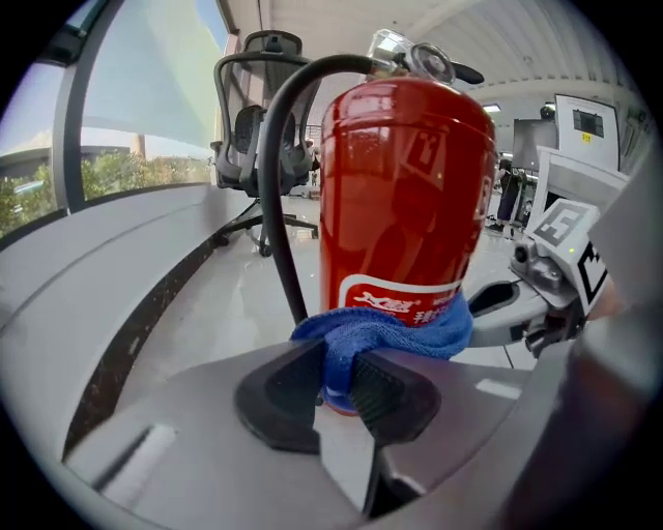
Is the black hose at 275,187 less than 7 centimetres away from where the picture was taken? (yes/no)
no
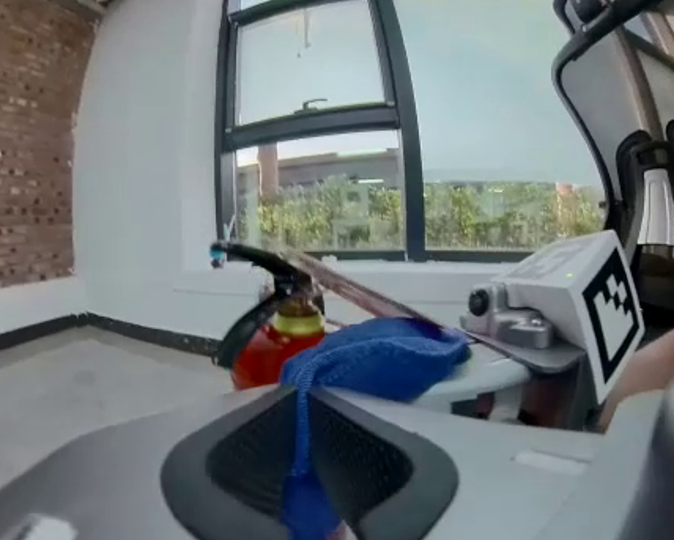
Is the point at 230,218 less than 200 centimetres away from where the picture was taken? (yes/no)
yes
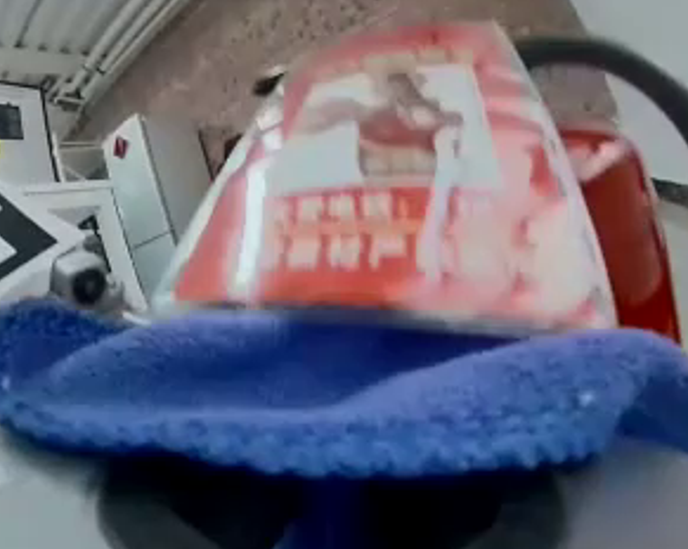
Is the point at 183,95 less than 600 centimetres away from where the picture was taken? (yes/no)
yes
